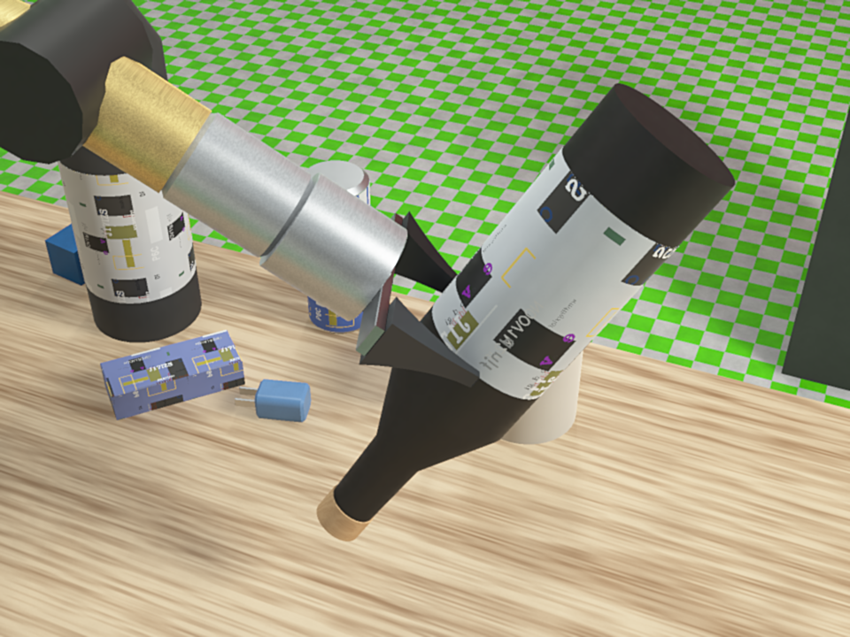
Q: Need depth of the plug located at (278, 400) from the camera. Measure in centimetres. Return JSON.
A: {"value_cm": 83.3}
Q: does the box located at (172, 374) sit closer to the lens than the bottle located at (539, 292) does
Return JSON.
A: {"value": false}
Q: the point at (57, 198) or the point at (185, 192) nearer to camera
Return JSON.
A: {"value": "point at (185, 192)"}
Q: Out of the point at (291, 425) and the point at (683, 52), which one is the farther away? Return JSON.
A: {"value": "point at (683, 52)"}
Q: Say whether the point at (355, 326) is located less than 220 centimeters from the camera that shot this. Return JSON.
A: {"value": true}
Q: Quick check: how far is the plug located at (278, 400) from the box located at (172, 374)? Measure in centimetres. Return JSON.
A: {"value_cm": 8.4}
